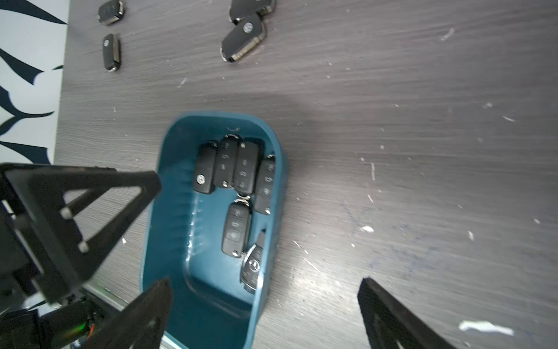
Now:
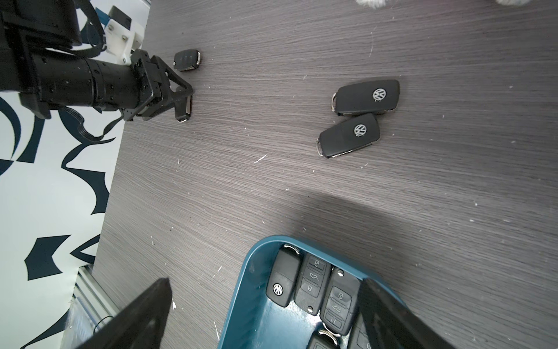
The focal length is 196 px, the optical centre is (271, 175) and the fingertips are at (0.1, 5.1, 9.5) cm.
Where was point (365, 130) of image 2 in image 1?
[252, 26]
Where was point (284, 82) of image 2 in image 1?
[195, 10]
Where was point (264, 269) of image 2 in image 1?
[187, 165]
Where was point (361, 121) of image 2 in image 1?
[248, 20]
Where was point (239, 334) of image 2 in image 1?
[169, 223]
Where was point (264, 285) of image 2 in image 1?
[191, 183]
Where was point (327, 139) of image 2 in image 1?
[227, 44]
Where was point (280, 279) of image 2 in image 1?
[201, 170]
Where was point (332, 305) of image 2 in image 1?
[240, 173]
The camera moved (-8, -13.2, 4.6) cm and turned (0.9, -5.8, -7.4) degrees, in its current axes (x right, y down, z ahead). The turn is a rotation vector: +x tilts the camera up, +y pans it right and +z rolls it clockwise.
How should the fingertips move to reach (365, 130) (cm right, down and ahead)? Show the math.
Match in image 1: (252, 26)
Lens distortion: small, but non-square pixels can throw off triangulation
Depth by eye: about 21.4 cm
Right of the camera: about 10.4 cm
Down from the camera: about -4.6 cm
From the fingertips = (right, down, depth) - fingertips = (10.4, -4.6, 21.4) - (0.1, 5.1, 9.5) = (10.3, -9.7, 11.9) cm
If I closed now, would that point be between the fingertips? no
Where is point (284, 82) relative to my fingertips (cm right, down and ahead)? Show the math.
Match in image 1: (195, 10)
Lens distortion: small, but non-square pixels can throw off triangulation
Depth by eye: about 29.0 cm
Right of the camera: about 2.1 cm
Down from the camera: about -12.8 cm
From the fingertips = (right, down, depth) - fingertips = (2.1, -12.8, 29.0) - (0.1, 5.1, 9.5) = (2.0, -17.9, 19.5) cm
If I closed now, would that point be between the fingertips? no
